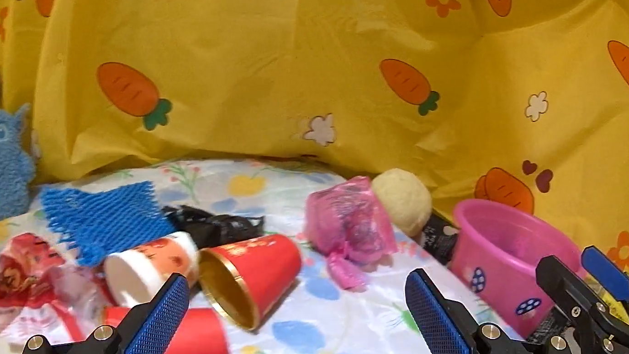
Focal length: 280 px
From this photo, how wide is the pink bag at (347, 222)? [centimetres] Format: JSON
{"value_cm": 9.4}
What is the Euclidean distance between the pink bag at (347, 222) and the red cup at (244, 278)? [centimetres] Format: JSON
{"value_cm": 14.0}
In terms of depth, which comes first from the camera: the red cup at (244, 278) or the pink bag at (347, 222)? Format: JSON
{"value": "red cup"}
